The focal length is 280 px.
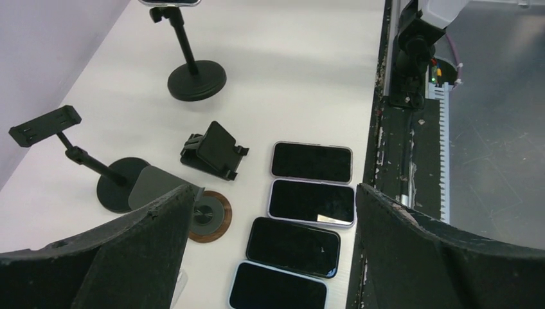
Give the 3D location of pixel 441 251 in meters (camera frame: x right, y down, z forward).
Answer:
(0.043, 0.025, 0.071)

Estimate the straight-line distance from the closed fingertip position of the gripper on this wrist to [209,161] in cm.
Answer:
33.9

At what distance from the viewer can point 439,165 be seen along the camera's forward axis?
0.504 metres

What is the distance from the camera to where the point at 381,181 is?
0.502m

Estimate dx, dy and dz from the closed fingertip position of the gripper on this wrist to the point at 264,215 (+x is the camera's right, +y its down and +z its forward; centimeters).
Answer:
(-2.0, 8.9, 34.4)

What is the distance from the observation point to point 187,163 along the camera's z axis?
1.769 feet

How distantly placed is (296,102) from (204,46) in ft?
0.944

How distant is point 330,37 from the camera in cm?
66.6

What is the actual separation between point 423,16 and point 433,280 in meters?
0.501

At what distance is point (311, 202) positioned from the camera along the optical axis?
1.599 feet

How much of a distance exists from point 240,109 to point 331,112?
0.194m

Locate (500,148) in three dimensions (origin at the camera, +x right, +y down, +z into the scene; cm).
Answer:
(41.5, -1.3, 51.0)

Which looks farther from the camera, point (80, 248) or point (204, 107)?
point (204, 107)

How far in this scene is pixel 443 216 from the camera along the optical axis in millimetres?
466

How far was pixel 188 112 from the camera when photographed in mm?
602

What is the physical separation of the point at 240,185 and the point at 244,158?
56mm

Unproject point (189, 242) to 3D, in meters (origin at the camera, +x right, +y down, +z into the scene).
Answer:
(-0.152, 0.152, 0.484)

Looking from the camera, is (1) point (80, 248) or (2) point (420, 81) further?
(2) point (420, 81)

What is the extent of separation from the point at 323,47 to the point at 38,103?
65.7 cm

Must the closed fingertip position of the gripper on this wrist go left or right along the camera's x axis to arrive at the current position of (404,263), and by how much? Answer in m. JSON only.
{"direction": "right", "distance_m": 0.045}

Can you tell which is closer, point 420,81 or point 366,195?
point 366,195

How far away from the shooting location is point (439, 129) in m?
0.535

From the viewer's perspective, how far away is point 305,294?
426 mm

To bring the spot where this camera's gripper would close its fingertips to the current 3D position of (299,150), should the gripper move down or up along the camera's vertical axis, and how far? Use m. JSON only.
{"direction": "up", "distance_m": 0.028}

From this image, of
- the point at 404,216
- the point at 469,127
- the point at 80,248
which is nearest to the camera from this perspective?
the point at 80,248

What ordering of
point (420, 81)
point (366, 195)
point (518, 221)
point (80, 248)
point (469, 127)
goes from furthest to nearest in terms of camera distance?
1. point (420, 81)
2. point (469, 127)
3. point (518, 221)
4. point (366, 195)
5. point (80, 248)

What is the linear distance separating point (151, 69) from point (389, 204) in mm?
695
